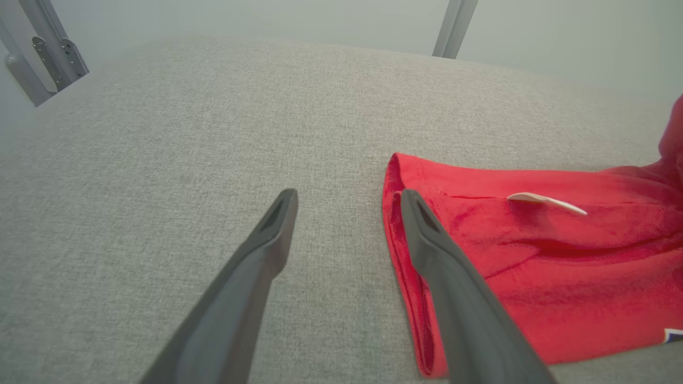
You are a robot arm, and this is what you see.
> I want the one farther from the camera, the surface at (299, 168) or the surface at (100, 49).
Looks like the surface at (100, 49).
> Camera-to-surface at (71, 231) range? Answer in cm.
Depth: 14 centimeters.
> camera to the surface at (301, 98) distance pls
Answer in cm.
I'd estimate 26 centimeters.
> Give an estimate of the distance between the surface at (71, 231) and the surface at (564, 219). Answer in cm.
It's about 31 centimeters.
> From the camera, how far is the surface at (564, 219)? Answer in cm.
17 centimeters from the camera.
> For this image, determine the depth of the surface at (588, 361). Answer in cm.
Maybe 13 centimeters.
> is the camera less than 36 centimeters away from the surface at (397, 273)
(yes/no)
Yes
